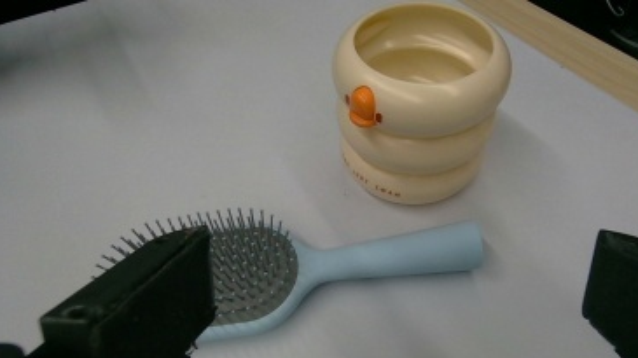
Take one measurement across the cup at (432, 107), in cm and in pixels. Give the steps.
Physical size ≈ 10.0 cm
Edges: (333, 73), (491, 128)
Apparent size = sqrt((491 - 333)^2 + (128 - 73)^2) = 167 px
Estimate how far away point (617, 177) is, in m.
0.28
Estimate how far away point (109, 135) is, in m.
0.32
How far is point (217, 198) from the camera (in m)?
0.28
